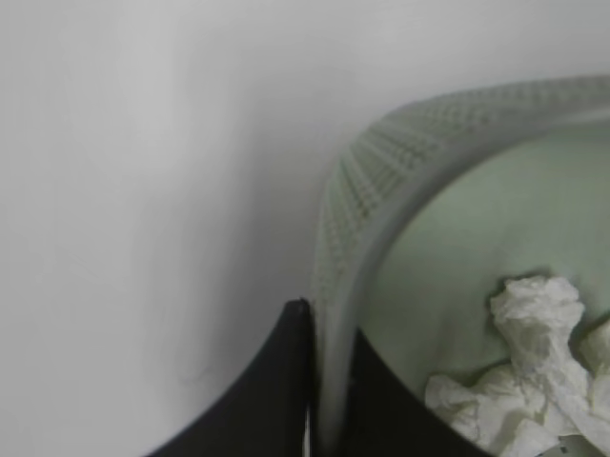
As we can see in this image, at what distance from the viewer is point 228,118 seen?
0.22 m

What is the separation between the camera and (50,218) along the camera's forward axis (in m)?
0.23

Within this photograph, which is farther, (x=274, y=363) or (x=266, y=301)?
(x=266, y=301)

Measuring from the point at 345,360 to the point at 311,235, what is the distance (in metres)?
0.15

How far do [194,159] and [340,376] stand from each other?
165 millimetres

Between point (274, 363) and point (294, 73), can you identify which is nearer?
point (274, 363)

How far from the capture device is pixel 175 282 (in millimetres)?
242

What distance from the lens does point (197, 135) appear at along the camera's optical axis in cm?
22.4

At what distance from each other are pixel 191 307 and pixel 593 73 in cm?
23.3

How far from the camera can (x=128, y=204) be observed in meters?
0.23

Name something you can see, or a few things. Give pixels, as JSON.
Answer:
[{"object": "perforated wall", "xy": [357, 181]}]

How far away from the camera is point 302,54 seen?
0.22 meters

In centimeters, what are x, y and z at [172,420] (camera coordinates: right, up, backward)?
(-7.5, -11.4, -26.2)

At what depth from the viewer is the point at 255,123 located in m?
0.23

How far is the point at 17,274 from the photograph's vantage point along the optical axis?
0.765 feet

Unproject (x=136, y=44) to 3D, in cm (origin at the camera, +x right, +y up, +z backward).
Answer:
(-7.7, 7.7, -21.1)
